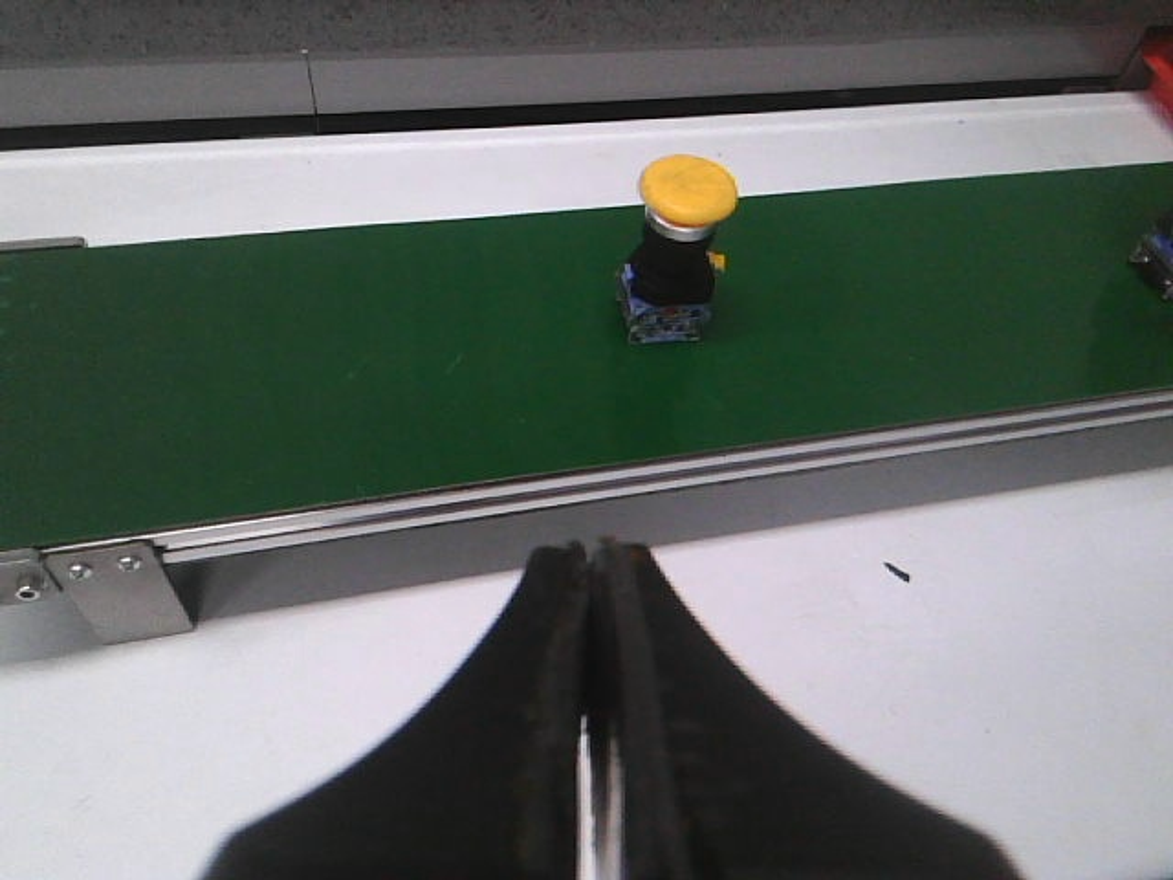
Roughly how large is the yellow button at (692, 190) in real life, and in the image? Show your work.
Actual size ≈ 3.6 cm
Edge pixels: (640, 190), (735, 190)
Size in the image = 735 - 640 = 95 px
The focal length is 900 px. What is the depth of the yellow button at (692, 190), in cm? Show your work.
Depth = focal length * actual size / size in the image = 900 * 3.6 / 95 = 34.1 cm
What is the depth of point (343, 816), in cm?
6.1
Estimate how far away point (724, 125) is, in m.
0.604
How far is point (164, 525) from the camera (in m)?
0.310
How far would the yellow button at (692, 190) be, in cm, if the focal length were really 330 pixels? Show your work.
Depth = focal length * actual size / size in the image = 330 * 3.6 / 95 = 12.5 cm
